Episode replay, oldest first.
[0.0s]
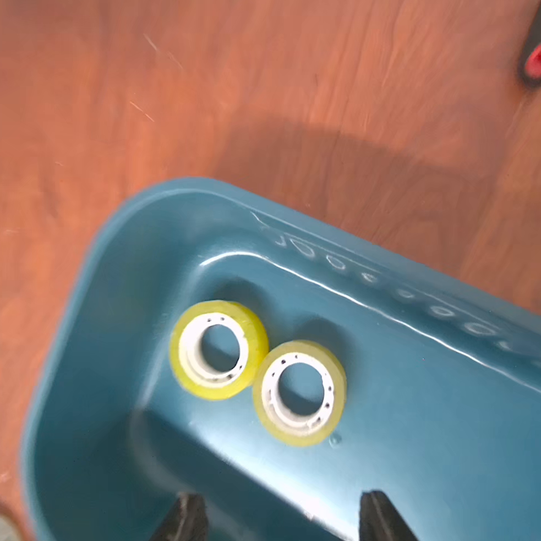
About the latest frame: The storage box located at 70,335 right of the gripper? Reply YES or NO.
NO
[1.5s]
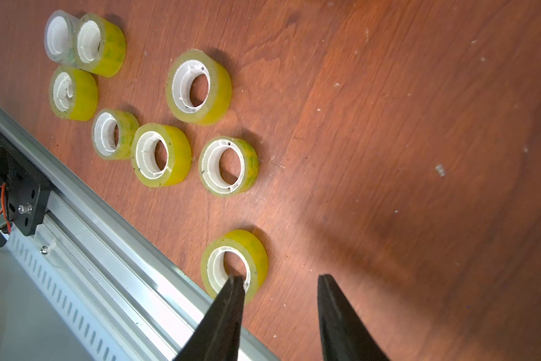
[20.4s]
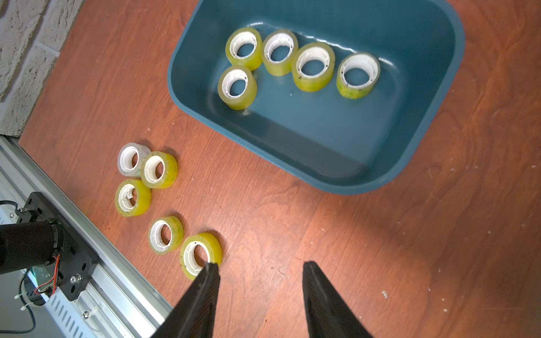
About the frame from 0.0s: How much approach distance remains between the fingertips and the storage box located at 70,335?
2.9 inches in the pointing direction.
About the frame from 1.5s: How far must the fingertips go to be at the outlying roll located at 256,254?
The outlying roll located at 256,254 is 2.1 inches away.
